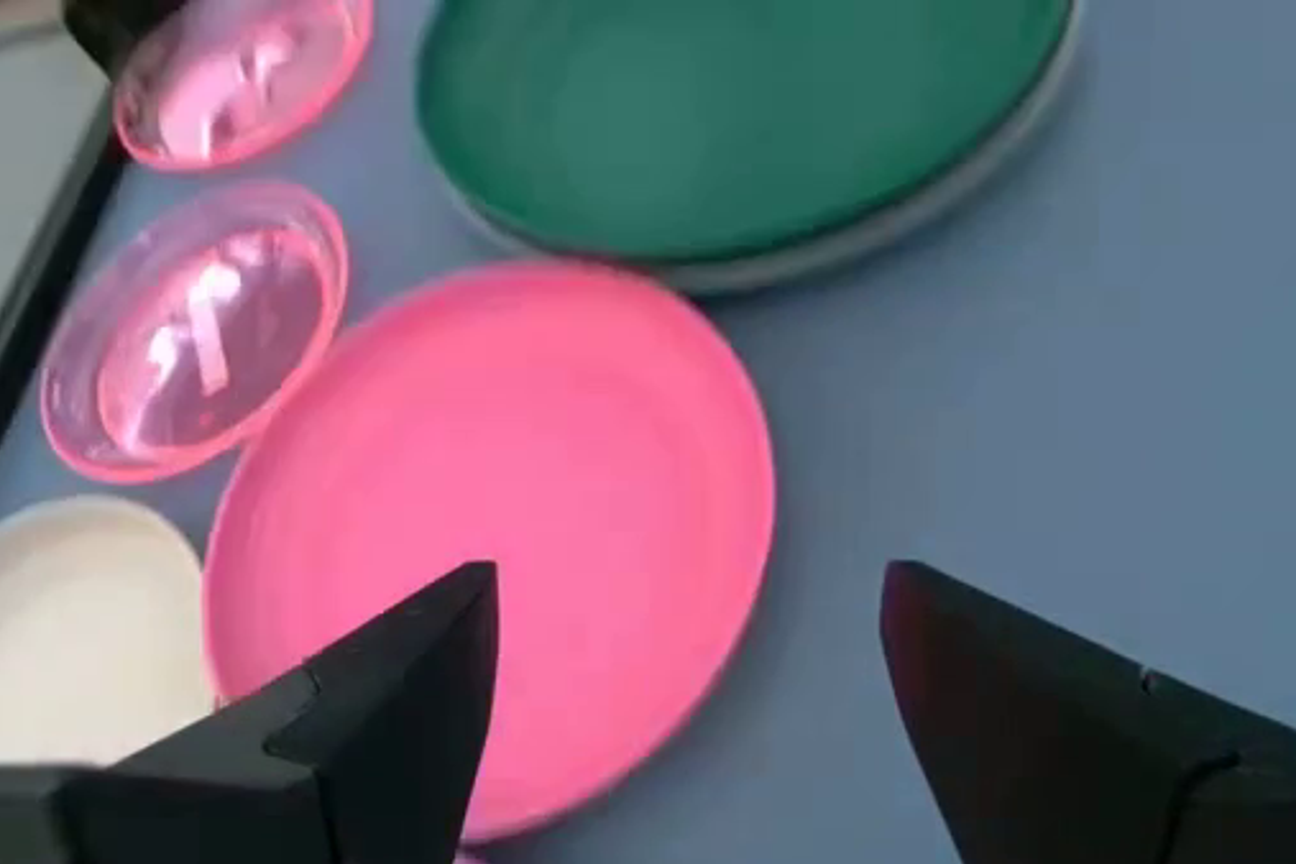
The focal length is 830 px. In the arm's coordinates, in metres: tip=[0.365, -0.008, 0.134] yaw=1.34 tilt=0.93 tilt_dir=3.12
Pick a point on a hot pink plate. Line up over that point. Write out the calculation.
Hot pink plate: at (520, 430)
Where the gripper would land: (789, 798)
Gap right in the image ≈ -0.083 m
Gap up in the image ≈ 0.129 m
Image right, in the arm's axes = (cos(yaw), sin(yaw)) = (cos(1.34), sin(1.34)) = (0.229, 0.973)
Image up, in the arm's axes = (-sin(yaw), cos(yaw)) = (-0.973, 0.229)
Move = gap right · image right + gap up · image up = -0.083 · (0.229, 0.973) + 0.129 · (-0.973, 0.229) = (-0.145, -0.051) m
Goal = tip + move = (0.365, -0.008) + (-0.145, -0.051) = (0.220, -0.059) m
Length of the move = √((-0.145)² + (-0.051)²) = 0.154 m
Lined up already (within 0.02 m)? 0.154 ≥ 0.02, so no
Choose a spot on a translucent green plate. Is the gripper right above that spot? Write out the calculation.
Translucent green plate: at (655, 129)
Where the gripper would land: (789, 798)
Gap right in the image ≈ -0.026 m
Gap up in the image ≈ 0.266 m
Image right, in the arm's axes = (cos(yaw), sin(yaw)) = (cos(1.34), sin(1.34)) = (0.229, 0.973)
Image up, in the arm's axes = (-sin(yaw), cos(yaw)) = (-0.973, 0.229)
Move = gap right · image right + gap up · image up = -0.026 · (0.229, 0.973) + 0.266 · (-0.973, 0.229) = (-0.265, 0.036) m
Goal = tip + move = (0.365, -0.008) + (-0.265, 0.036) = (0.100, 0.028) m
Length of the move = √((-0.265)² + 0.036²) = 0.267 m
Lined up (within 0.02 m)? 0.267 ≥ 0.02, so no
